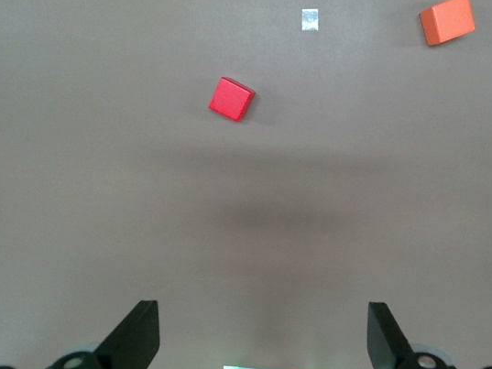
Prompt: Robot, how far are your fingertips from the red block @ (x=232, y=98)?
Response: Around 0.394 m.

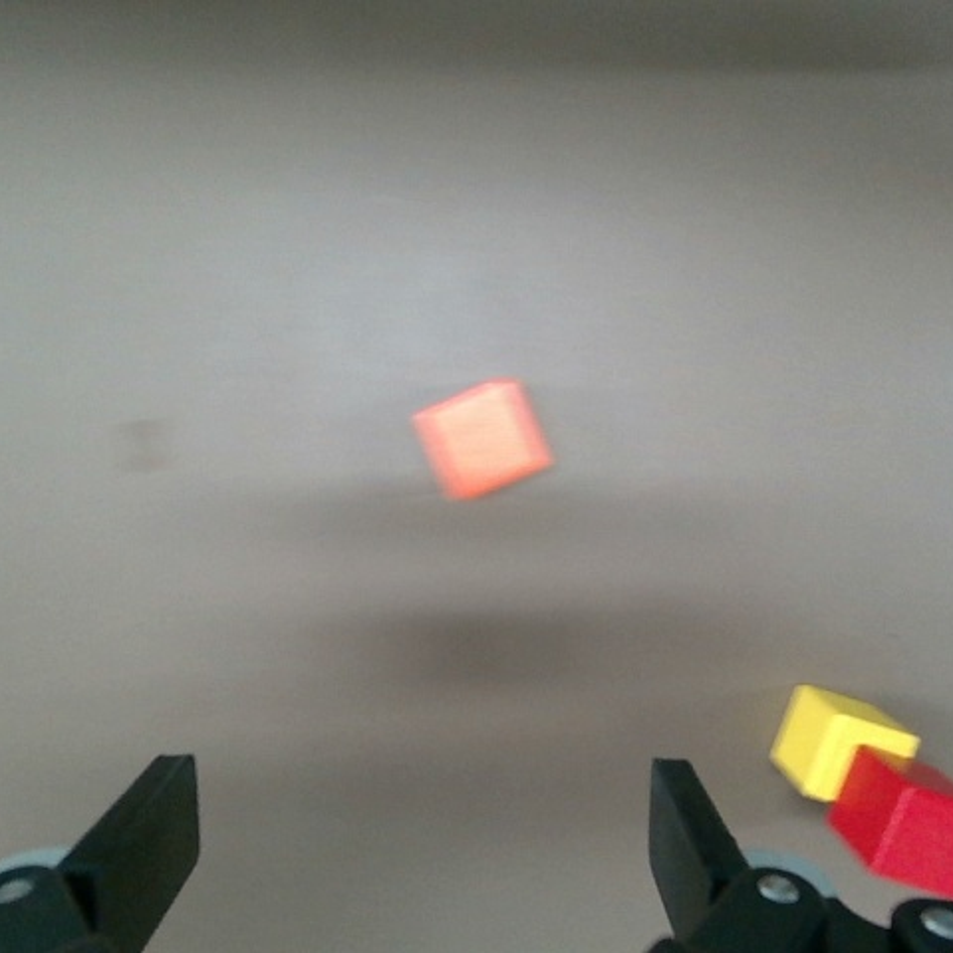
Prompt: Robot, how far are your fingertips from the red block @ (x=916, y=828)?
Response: Around 0.325 m.

